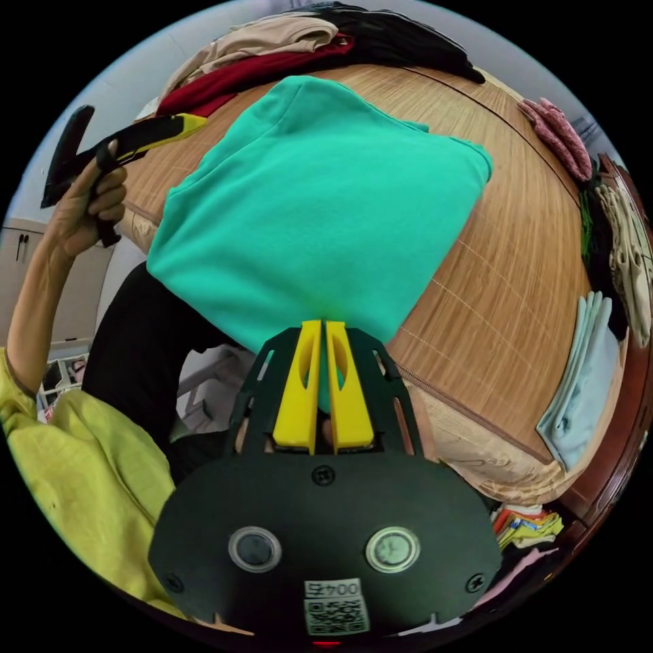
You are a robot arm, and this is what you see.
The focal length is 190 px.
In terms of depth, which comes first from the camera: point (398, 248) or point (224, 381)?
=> Point (398, 248)
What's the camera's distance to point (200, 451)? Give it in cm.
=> Around 28.3 cm
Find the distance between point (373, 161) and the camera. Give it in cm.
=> Around 14.7 cm
